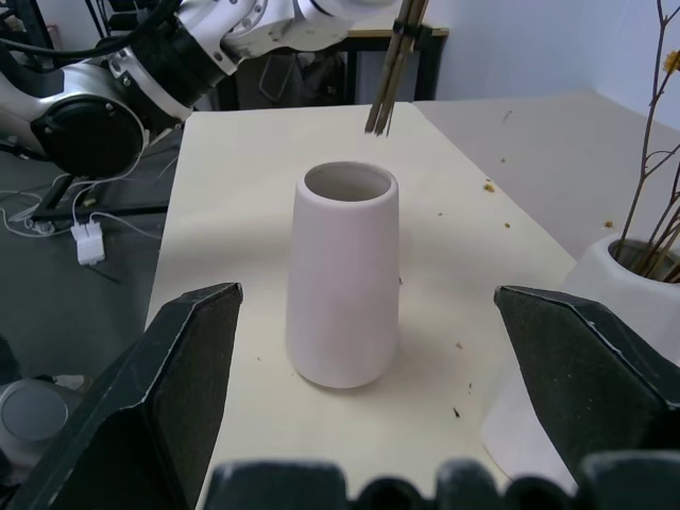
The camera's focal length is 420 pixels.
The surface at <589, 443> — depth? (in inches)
Around 2.8 inches.
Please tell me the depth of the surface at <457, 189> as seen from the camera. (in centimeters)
The surface at <457, 189> sits about 51.6 centimeters away.
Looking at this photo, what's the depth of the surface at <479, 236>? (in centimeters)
Close to 43.5 centimeters.
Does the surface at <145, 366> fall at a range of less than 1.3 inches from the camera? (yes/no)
no
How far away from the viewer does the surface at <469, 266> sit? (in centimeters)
Around 39.2 centimeters.
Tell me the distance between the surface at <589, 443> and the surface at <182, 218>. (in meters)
0.441 meters
